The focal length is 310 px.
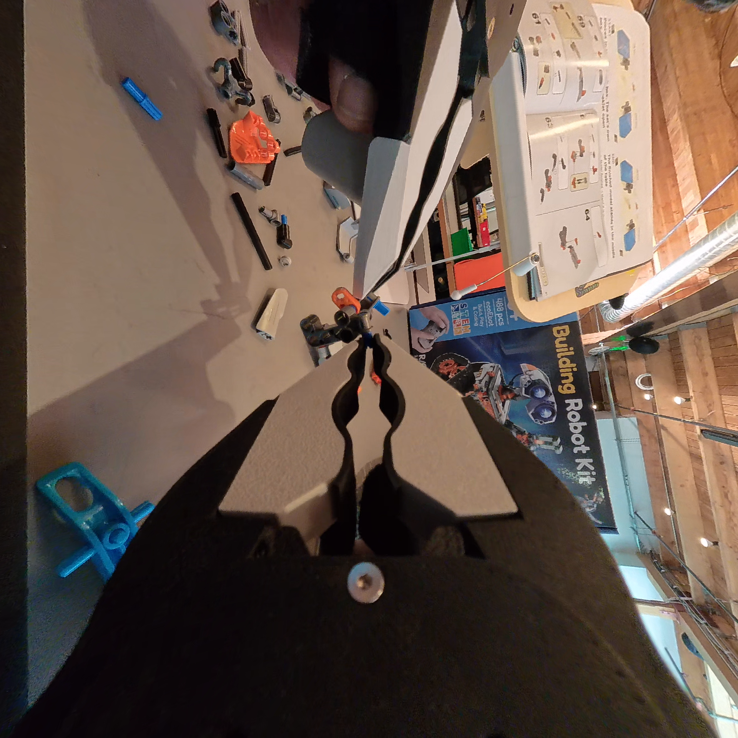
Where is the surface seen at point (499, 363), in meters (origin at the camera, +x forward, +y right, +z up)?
(0.428, 0.181, 0.007)

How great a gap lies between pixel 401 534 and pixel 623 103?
0.53 metres

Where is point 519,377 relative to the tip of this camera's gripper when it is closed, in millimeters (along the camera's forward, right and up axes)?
(264, 202, -26)

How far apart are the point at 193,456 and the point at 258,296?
10.3 centimetres

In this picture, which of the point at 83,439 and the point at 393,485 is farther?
the point at 83,439

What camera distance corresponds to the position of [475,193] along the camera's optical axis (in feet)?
12.73

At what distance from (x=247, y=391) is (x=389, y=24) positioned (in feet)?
0.55

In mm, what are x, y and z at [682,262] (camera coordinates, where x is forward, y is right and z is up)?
(3209, 3245, 1106)

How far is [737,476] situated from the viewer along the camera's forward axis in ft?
12.97

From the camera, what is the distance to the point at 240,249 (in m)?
0.19

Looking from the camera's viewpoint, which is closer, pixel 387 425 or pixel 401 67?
pixel 401 67

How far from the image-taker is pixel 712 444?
4.22 meters

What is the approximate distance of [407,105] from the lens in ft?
0.34

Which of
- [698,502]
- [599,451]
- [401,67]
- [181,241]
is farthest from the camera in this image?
[698,502]

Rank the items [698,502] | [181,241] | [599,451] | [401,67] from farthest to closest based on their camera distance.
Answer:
1. [698,502]
2. [599,451]
3. [181,241]
4. [401,67]

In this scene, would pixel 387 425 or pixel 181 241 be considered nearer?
pixel 181 241

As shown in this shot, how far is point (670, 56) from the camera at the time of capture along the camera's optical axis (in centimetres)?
367.5

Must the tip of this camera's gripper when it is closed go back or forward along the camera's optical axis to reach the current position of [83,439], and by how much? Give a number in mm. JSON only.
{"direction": "back", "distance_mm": 41}

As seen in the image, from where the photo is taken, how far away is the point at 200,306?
161 mm

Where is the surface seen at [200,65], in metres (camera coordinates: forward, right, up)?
(0.180, -0.098, 0.176)

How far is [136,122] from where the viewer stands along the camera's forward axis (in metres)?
0.14

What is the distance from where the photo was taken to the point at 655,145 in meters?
4.49

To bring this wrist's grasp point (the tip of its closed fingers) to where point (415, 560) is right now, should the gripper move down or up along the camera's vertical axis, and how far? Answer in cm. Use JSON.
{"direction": "down", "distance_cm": 4.7}

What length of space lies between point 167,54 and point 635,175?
506 mm

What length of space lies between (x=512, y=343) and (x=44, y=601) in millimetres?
458

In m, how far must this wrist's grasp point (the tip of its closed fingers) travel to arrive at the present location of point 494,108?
0.31

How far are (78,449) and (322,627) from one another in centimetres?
11.6
